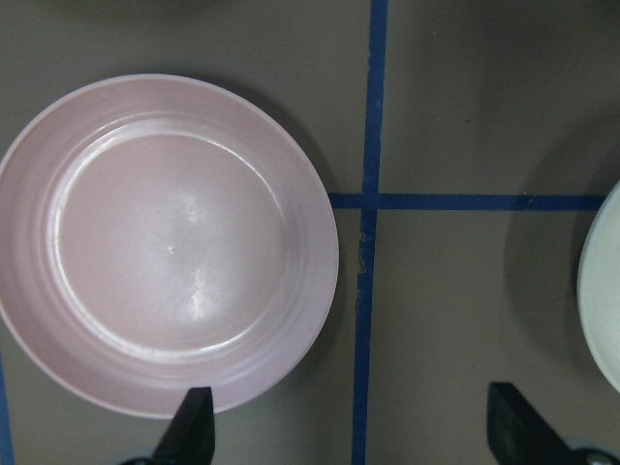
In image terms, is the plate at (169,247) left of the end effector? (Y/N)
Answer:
Y
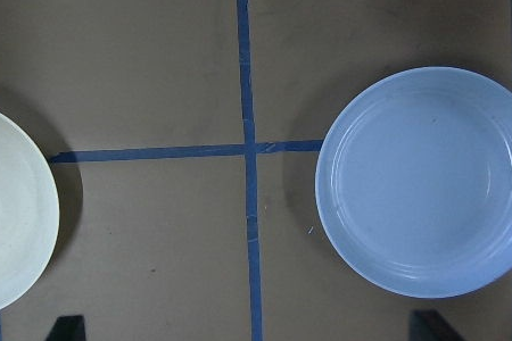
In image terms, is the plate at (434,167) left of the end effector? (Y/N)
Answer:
N
